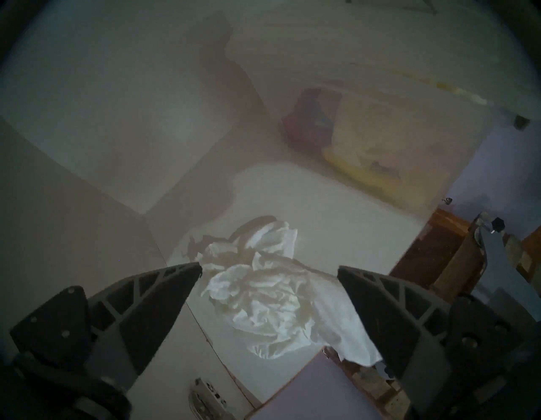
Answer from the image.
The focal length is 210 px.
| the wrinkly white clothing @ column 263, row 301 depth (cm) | 26.3 |
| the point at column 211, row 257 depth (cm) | 35.7 |
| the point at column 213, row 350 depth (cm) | 31.9 |
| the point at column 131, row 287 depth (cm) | 7.4 |
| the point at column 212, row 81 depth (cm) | 47.2 |
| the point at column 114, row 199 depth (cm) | 46.9 |
